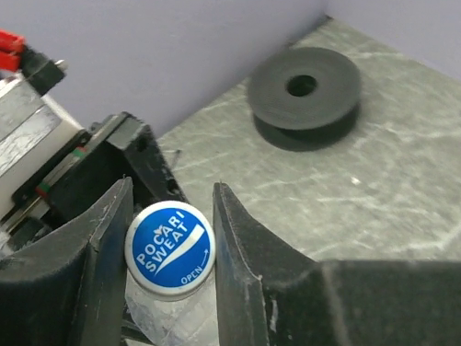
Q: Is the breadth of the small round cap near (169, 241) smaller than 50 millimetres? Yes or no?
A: Yes.
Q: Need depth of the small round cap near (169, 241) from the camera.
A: It's roughly 4.8 inches from the lens.
